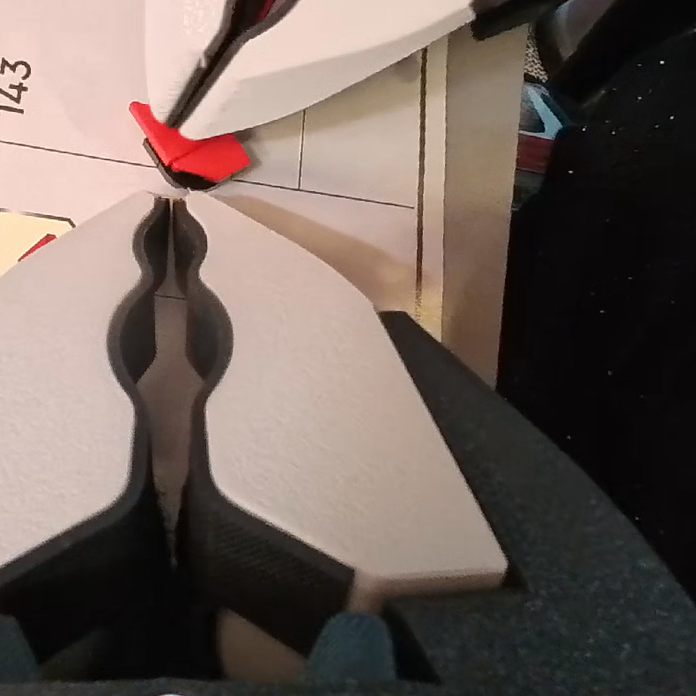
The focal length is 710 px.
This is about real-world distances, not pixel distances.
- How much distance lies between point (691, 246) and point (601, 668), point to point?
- 0.189 meters
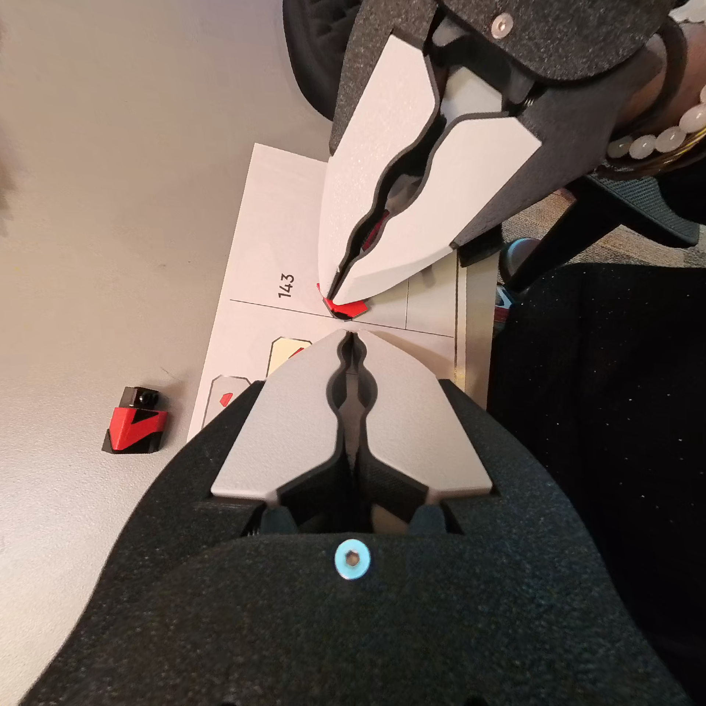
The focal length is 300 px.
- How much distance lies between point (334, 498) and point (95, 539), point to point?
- 0.102 meters
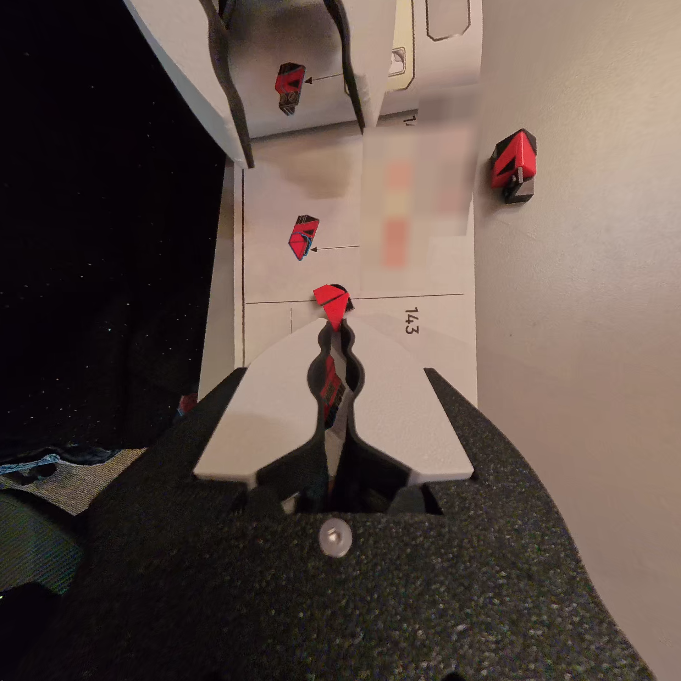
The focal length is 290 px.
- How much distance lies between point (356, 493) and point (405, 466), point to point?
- 0.090 meters
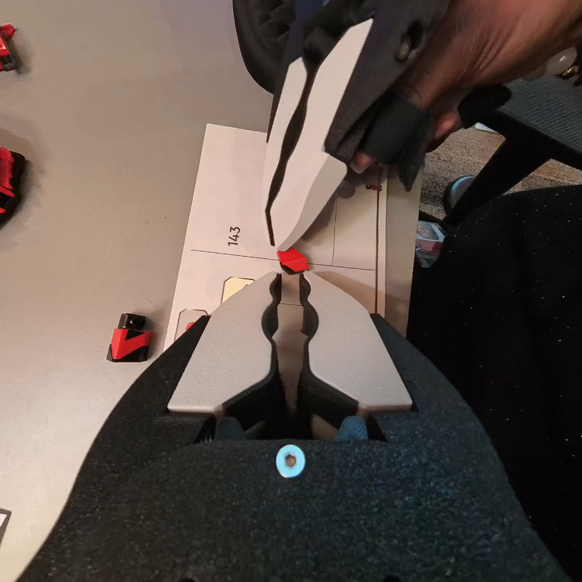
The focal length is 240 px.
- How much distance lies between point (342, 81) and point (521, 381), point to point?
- 0.194 meters
